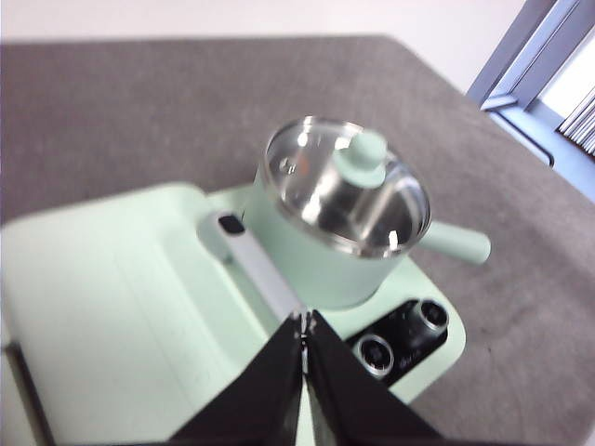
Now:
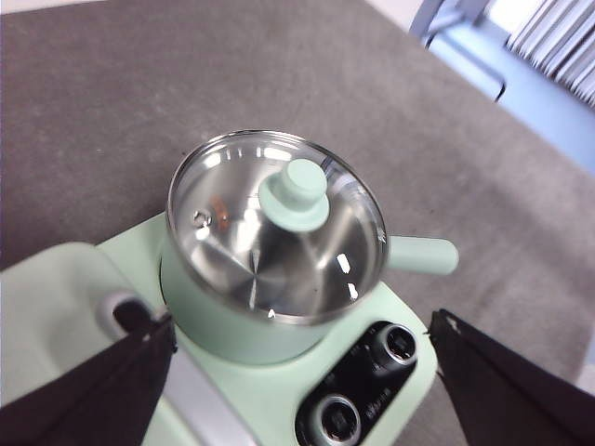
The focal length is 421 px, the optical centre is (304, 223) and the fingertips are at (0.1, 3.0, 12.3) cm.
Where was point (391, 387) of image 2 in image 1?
[423, 349]
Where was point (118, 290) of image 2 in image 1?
[219, 211]
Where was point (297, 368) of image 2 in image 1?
[346, 316]
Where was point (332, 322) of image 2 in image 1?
[379, 272]
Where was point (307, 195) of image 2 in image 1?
[371, 156]
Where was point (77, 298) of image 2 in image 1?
[185, 217]
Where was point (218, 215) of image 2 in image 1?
[300, 170]
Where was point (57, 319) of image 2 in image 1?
[169, 229]
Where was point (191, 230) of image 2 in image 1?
[279, 175]
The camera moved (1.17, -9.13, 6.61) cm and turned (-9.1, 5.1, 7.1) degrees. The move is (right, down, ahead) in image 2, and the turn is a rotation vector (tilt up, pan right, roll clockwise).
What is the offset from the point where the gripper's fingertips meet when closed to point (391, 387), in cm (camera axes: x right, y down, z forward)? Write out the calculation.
Match in image 1: (423, 349)
Lens distortion: small
With the camera's turn undone = (423, 349) rotated by (9.1, -5.1, -7.1) degrees = (390, 265)
Parallax in y = 265 - 387 = -122 px
Pixels from centre = 265 - 223 = 42 px
Depth = (focal length * move down - pixels from centre * move ahead) / parallax = (421 * (-9.13) - 42 * 6.61) / (-122) = (-3843.73 - 277.62) / (-122) = -4121.35 / (-122) = 33.8 cm
Right of the camera = (x - centre x) * depth / focal length = (391 - 304) * 33.8 / 421 = 7.0 cm
Down from the camera = (y - centre y) * depth / focal length = (387 - 223) * 33.8 / 421 = 13.2 cm
From the fingertips = (right, down, depth) - fingertips = (7.0, 13.2, 33.8) - (0.1, 3.0, 12.3) = (6.9, 10.2, 21.5) cm
If I closed now, would that point be between the fingertips? no
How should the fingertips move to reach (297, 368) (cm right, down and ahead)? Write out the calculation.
Match in image 1: (346, 316)
Lens distortion: small
With the camera's turn undone = (346, 316) rotated by (9.1, -5.1, -7.1) degrees = (315, 244)
Parallax in y = 244 - 368 = -124 px
Pixels from centre = 244 - 223 = 21 px
Depth = (focal length * move down - pixels from centre * move ahead) / parallax = (421 * (-9.13) - 21 * 6.61) / (-124) = (-3843.73 - 138.81) / (-124) = -3982.54 / (-124) = 32.1 cm
Right of the camera = (x - centre x) * depth / focal length = (297 - 304) * 32.1 / 421 = -0.5 cm
Down from the camera = (y - centre y) * depth / focal length = (368 - 223) * 32.1 / 421 = 11.1 cm
From the fingertips = (right, down, depth) - fingertips = (-0.5, 11.1, 32.1) - (0.1, 3.0, 12.3) = (-0.6, 8.1, 19.8) cm
If I closed now, would that point be between the fingertips? no
